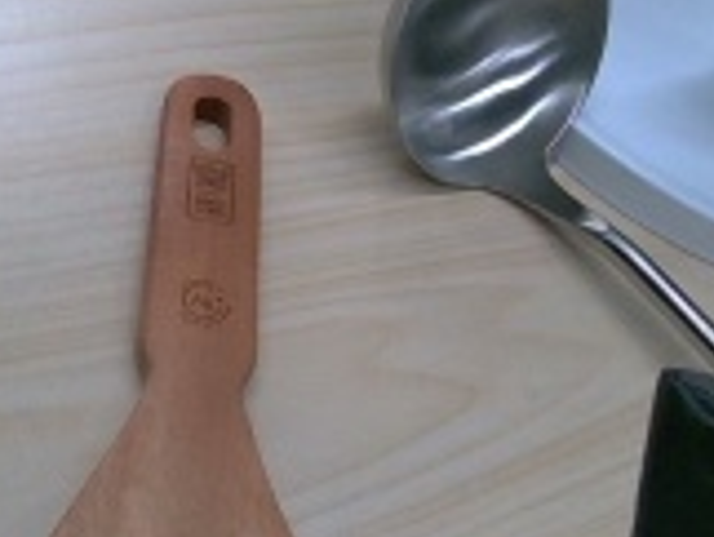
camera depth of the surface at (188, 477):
0.171 metres
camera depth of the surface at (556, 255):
0.258 metres
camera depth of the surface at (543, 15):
0.258 metres
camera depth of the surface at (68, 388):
0.181 metres
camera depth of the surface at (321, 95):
0.268 metres
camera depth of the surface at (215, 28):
0.271 metres
